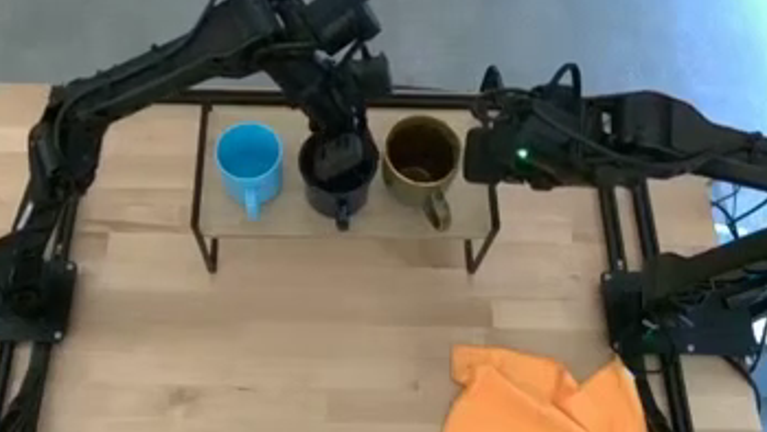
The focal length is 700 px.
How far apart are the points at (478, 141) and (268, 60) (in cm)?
25.1
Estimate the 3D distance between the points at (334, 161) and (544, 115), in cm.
22.2
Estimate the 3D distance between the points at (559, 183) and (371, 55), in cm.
25.1
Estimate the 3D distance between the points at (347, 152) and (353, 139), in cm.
2.2
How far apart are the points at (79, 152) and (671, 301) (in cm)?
74.2
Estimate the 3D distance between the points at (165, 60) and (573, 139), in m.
0.406
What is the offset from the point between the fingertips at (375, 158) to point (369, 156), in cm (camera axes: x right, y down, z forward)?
-0.9, -0.2, -1.3
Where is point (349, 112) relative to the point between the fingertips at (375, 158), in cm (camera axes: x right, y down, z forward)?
-3.6, -4.5, -8.9
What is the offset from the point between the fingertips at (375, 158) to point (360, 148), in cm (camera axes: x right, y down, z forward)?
-2.4, -0.4, -10.7
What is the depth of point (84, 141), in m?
0.711
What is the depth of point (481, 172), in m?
0.778
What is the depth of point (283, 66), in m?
0.744
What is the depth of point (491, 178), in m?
0.786
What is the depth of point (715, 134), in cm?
63.9
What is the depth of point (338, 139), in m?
0.763
